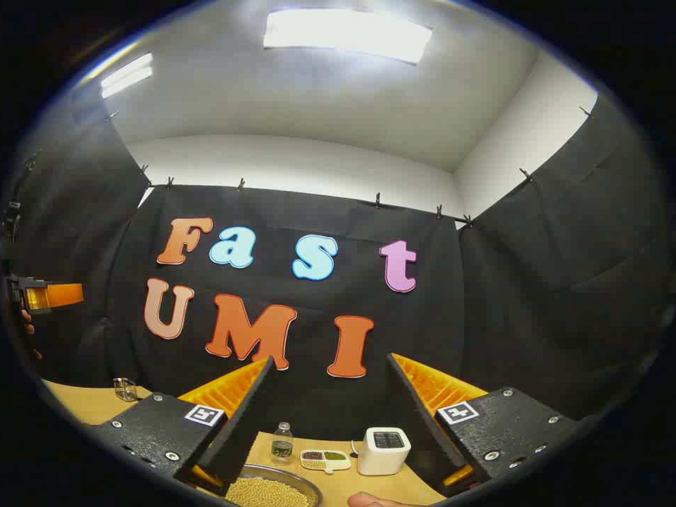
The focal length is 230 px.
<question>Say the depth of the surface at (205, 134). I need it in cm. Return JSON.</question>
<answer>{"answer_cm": 203.9}</answer>
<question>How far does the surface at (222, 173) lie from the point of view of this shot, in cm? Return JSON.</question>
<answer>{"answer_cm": 185.2}</answer>
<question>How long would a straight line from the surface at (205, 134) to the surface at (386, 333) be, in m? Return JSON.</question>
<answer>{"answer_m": 2.970}</answer>
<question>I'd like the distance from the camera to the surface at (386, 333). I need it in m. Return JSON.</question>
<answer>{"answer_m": 0.709}</answer>
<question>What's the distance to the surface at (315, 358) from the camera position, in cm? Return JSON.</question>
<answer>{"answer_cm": 65.4}</answer>
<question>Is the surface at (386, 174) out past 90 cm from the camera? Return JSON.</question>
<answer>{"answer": true}</answer>
